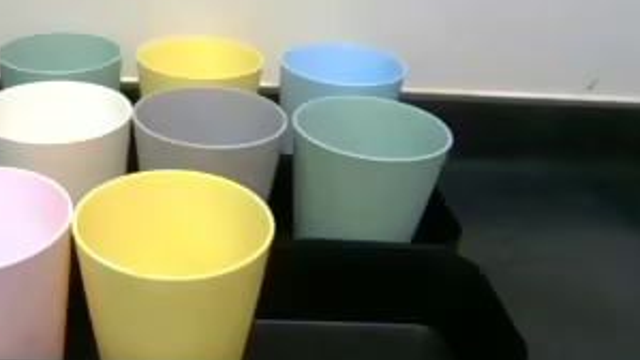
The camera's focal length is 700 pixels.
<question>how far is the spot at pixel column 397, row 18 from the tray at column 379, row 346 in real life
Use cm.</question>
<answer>My estimate is 24.3 cm.</answer>
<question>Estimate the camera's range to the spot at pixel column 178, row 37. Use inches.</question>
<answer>18.2 in, roughly.</answer>
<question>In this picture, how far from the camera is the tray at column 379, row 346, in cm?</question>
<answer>The camera is 33.1 cm from the tray at column 379, row 346.</answer>
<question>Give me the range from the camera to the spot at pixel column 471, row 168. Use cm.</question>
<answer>It's roughly 51.6 cm from the lens.</answer>
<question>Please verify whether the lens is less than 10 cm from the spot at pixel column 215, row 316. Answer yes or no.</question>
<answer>No.</answer>
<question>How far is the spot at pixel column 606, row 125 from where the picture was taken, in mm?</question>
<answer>It's roughly 541 mm from the lens.</answer>
